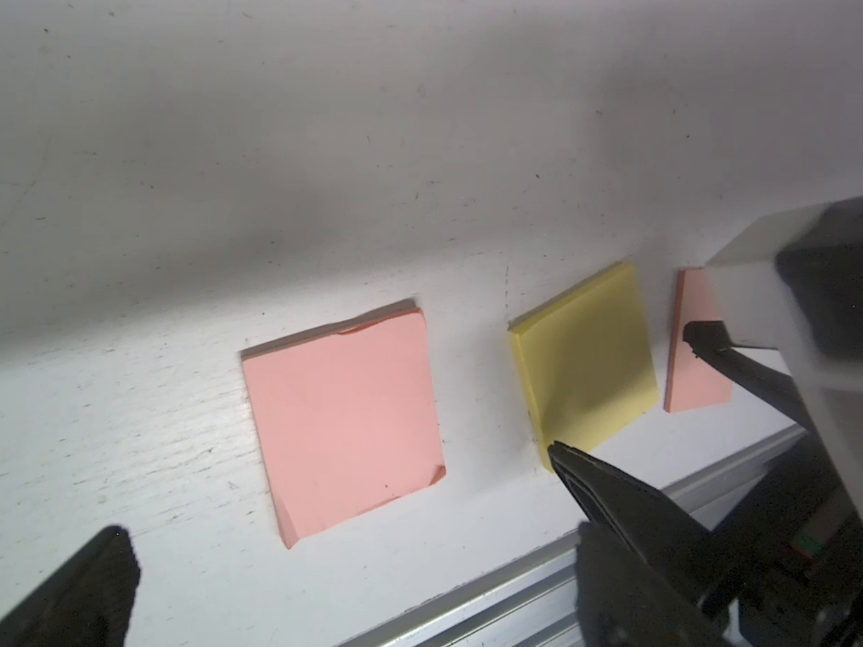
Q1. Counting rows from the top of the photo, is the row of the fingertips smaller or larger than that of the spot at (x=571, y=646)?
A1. Smaller

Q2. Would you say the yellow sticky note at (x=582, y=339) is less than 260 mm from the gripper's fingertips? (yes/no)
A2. Yes

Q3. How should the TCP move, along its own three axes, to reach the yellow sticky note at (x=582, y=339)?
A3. Right by 109 mm / down by 44 mm / forward by 139 mm

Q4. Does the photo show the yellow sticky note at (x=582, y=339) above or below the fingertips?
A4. Above

